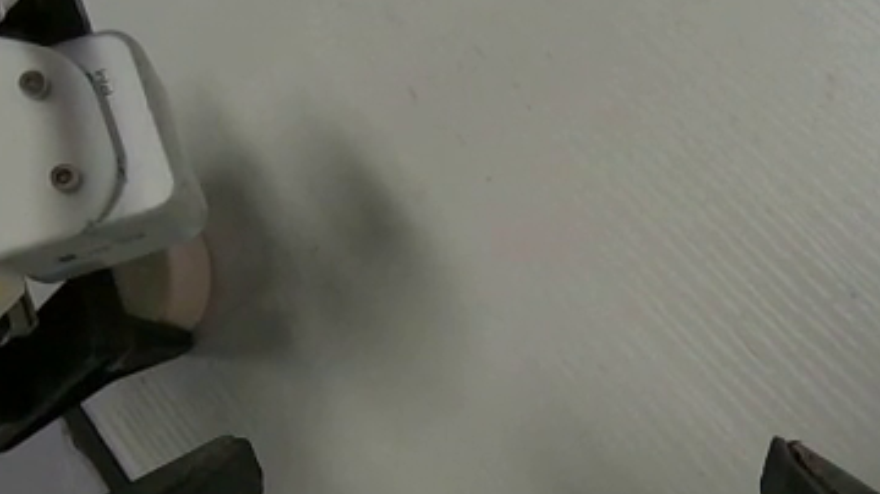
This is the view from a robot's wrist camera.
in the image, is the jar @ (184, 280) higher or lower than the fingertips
Higher.
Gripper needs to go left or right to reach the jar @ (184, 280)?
Left.
